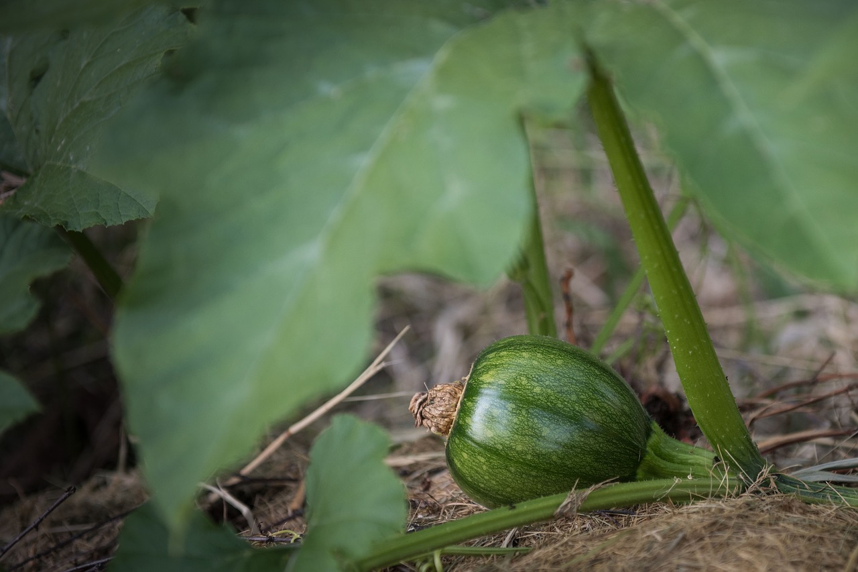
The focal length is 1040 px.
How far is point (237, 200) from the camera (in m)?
0.35
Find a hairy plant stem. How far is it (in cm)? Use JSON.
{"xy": [673, 291], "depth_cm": 42.3}
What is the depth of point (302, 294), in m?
0.34
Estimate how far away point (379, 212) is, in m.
0.35
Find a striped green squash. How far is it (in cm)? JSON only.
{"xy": [547, 424], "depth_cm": 46.1}
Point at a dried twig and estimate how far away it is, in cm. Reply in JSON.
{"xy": [324, 406], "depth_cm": 55.7}
